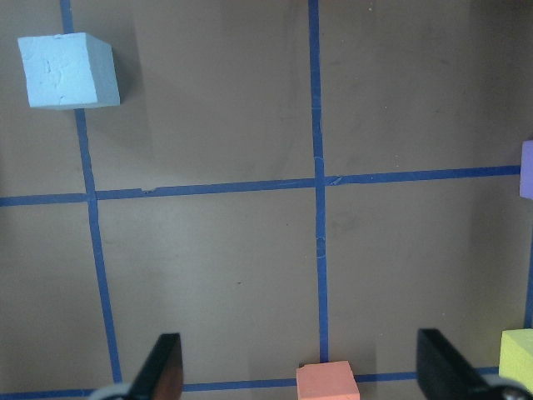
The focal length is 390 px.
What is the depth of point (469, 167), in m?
0.41
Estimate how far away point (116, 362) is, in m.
0.45
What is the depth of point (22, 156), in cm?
40.7
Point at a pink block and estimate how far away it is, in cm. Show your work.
Position in the image: (330, 381)
Edge pixels: (296, 380), (354, 380)
Span in pixels = 354 - 296 = 58 px
Actual span ~ 6.2 cm
Distance from the camera = focal length * actual span / span in pixels = 390 * 6.2 / 58 = 41.7 cm
